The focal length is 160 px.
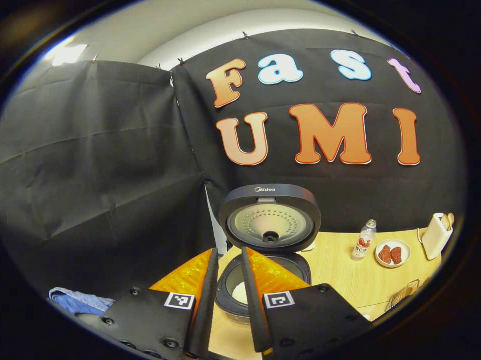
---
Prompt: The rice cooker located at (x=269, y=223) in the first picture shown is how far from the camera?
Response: 38.0 cm

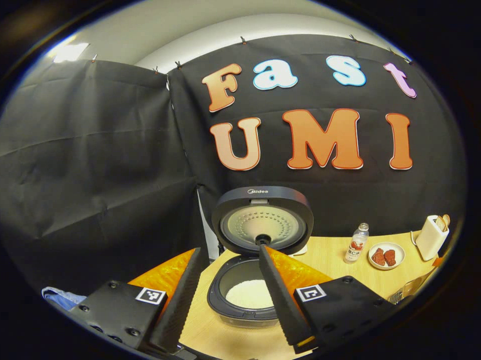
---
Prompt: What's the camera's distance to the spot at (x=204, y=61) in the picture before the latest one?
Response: 83.3 cm

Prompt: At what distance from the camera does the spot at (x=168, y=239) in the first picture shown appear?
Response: 82.6 cm

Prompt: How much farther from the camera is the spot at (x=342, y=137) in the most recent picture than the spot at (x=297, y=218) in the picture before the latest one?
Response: 26.2 cm

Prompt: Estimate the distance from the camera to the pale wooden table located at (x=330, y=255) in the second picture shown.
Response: 55.3 cm

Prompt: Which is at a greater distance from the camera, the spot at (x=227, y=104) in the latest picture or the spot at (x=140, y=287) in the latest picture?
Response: the spot at (x=227, y=104) in the latest picture

